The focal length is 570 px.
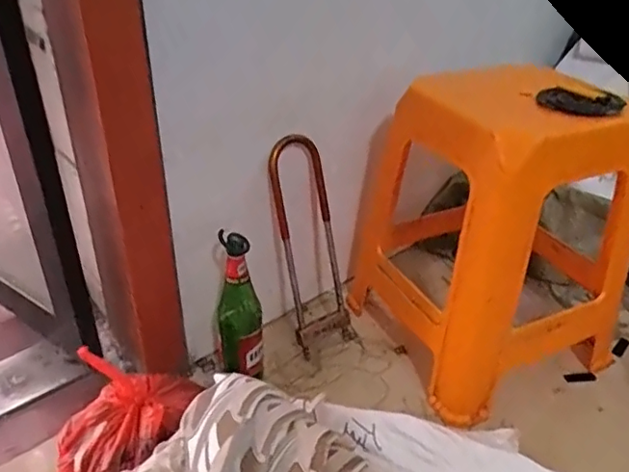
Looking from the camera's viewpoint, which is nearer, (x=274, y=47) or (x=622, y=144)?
(x=622, y=144)

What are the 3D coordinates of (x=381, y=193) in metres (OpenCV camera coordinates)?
(0.123, -0.078, 1.047)

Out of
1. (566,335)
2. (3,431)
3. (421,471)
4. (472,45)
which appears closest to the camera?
(421,471)

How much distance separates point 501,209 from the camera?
0.777 m

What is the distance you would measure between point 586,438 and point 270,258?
63.1 cm

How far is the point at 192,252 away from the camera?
3.189 feet

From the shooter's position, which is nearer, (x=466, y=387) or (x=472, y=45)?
(x=466, y=387)

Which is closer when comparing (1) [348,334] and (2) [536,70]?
(2) [536,70]

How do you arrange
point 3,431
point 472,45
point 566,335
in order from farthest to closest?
point 472,45, point 566,335, point 3,431

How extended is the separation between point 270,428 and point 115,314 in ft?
1.679

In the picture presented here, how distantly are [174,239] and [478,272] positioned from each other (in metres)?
0.476

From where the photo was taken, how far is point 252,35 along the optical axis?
927 millimetres

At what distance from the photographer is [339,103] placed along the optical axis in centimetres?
131.3

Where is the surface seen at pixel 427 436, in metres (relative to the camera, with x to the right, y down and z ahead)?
(0.145, 0.259, 0.743)

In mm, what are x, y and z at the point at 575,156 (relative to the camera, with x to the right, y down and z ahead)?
(343, -104, 759)

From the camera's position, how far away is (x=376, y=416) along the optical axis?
75.4 cm

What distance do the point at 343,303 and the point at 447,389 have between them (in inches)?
9.67

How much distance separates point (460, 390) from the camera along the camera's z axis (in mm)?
901

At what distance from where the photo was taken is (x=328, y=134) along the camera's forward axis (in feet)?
4.481

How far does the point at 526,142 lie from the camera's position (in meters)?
0.741

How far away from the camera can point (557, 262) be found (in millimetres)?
1144

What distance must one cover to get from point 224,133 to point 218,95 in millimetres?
106

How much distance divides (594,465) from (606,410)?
0.097 m
